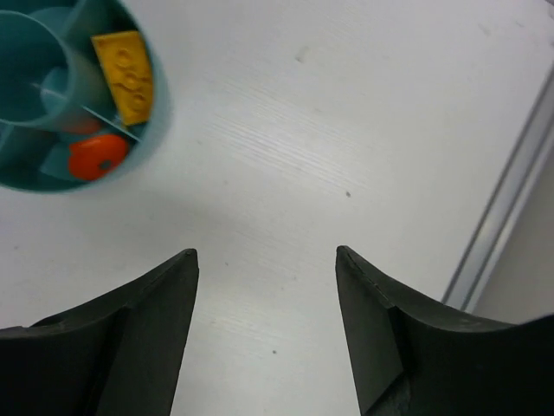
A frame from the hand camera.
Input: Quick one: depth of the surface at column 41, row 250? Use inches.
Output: It's roughly 12.6 inches from the lens.
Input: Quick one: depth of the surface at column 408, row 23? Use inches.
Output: It's roughly 13.6 inches from the lens.
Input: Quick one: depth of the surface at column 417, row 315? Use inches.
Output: It's roughly 2.9 inches from the lens.
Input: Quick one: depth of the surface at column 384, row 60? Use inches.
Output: It's roughly 13.7 inches from the lens.
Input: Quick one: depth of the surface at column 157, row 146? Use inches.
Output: It's roughly 12.7 inches from the lens.
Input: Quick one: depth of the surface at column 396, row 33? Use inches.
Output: It's roughly 13.6 inches from the lens.
